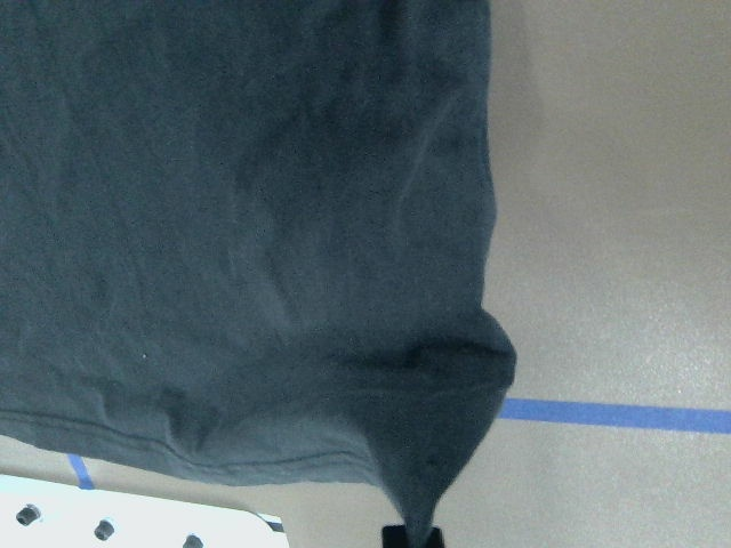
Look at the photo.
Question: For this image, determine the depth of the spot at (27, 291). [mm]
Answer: 257

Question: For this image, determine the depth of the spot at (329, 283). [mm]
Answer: 203

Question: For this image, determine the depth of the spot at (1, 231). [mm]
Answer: 241

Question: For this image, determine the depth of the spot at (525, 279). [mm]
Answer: 187

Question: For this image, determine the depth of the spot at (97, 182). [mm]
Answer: 218

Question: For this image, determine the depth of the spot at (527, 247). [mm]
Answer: 183

